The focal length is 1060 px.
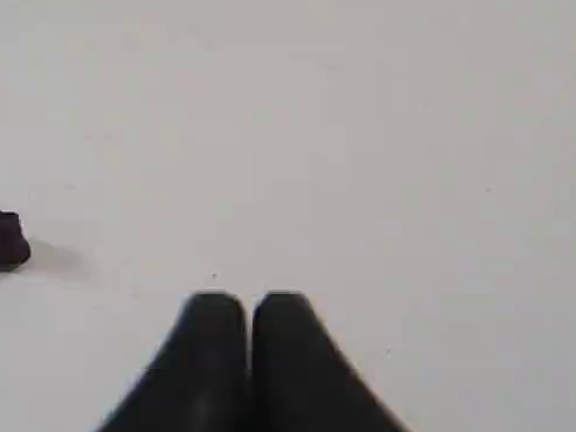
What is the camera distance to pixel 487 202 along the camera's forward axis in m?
0.347

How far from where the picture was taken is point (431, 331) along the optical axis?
31.2cm

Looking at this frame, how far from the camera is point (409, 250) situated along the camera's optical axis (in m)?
0.336

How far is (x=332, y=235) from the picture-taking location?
0.346 meters

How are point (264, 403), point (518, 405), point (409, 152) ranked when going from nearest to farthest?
1. point (264, 403)
2. point (518, 405)
3. point (409, 152)

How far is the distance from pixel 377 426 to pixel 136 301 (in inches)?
10.20

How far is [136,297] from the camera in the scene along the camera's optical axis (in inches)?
13.34

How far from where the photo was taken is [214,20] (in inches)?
18.07

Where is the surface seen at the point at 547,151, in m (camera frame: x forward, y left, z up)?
(0.363, -0.089, 0.023)

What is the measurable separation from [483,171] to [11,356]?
0.548 ft

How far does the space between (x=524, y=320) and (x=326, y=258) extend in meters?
0.065

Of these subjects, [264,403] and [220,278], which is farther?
[220,278]

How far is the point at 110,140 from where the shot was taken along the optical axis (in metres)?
0.404

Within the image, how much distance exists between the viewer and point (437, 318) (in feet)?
1.030

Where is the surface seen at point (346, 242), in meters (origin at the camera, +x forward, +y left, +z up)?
(0.343, -0.019, -0.008)

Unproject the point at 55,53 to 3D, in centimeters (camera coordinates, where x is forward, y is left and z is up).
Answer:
(45.7, 10.4, 7.3)

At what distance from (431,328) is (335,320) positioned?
2.8 centimetres

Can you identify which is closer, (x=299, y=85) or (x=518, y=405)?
(x=518, y=405)

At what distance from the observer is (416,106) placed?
1.284 feet

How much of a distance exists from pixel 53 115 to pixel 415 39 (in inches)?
6.00

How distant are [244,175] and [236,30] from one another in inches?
3.94

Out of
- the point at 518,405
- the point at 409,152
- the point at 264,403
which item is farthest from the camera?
the point at 409,152

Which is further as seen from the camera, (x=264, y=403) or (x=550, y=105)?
(x=550, y=105)
